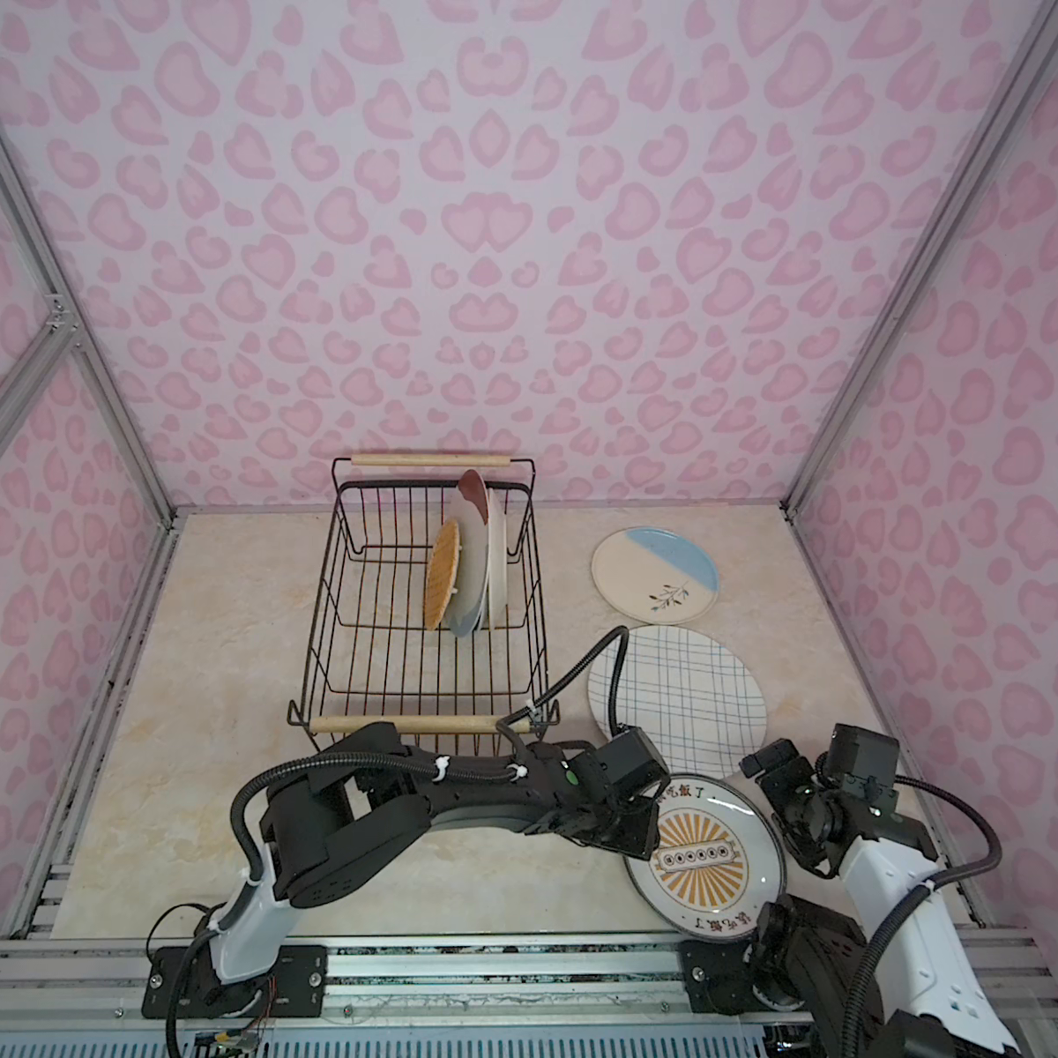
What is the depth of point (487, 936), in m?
0.779
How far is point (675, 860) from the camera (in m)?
0.831
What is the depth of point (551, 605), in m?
1.088
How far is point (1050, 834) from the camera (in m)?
0.760
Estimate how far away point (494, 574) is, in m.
0.917
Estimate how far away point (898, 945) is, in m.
0.486
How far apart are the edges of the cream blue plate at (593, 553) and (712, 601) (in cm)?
21.1
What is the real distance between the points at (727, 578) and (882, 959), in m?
0.695
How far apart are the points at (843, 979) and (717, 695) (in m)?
0.440
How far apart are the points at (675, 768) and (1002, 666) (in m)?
0.418
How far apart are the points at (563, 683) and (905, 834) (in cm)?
33.3
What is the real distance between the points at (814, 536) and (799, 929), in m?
0.788
